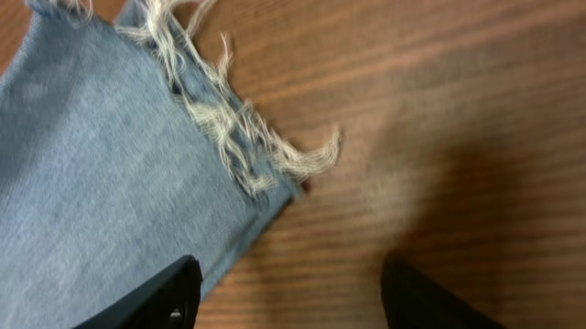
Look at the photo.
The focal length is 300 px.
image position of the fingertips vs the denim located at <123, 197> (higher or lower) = lower
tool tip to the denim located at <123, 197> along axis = 0.059 m
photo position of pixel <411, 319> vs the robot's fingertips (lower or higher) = lower
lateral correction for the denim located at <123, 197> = left
